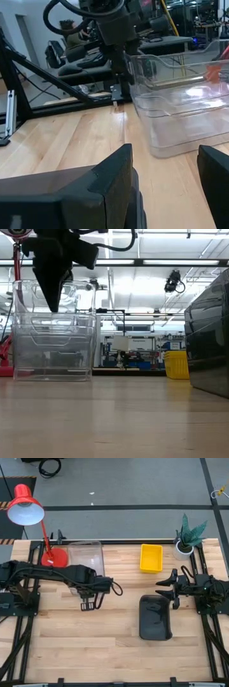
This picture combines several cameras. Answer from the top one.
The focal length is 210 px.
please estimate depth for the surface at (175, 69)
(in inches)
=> 12.8 in or so.
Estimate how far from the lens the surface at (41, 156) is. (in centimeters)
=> Somewhere near 49.2 cm.
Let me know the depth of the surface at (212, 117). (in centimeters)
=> The camera is 35.0 cm from the surface at (212, 117).
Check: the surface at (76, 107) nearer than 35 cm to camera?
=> No.
